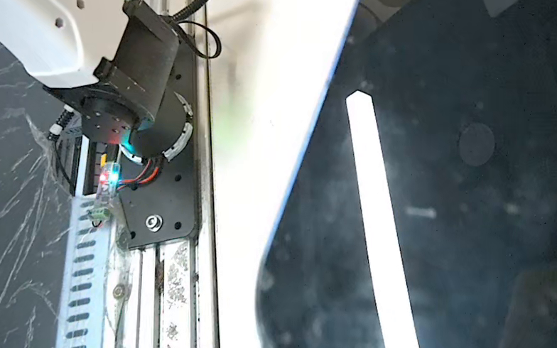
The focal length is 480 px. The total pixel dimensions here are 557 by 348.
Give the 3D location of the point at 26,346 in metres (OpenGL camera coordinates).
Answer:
(-0.199, -0.123, -0.435)

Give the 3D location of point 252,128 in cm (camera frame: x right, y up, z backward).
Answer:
(-2.3, 4.3, -46.0)

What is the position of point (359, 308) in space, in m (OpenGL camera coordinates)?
(0.012, -0.017, -0.070)

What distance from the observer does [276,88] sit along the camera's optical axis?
0.47 meters

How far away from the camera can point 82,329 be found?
42.9 centimetres

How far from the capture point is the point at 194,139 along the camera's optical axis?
17.94 inches

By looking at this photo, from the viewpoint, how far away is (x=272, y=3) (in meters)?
0.50

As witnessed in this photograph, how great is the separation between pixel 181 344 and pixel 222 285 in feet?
0.16

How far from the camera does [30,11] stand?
0.866 feet

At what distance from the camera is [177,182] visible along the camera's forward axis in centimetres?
44.3

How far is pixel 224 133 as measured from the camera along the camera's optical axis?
0.46 meters

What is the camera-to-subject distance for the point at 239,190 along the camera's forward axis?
44.3cm

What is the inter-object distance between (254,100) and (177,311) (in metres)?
0.18

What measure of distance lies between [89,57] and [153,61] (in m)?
0.06

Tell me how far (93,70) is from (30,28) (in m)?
0.04

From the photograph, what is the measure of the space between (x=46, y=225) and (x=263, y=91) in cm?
22.6

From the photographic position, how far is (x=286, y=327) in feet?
0.24
